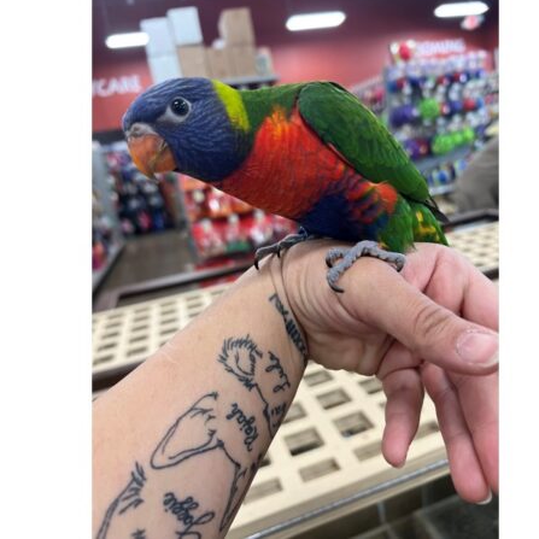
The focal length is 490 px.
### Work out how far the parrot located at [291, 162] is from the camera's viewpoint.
Looks like 25.8 centimetres.

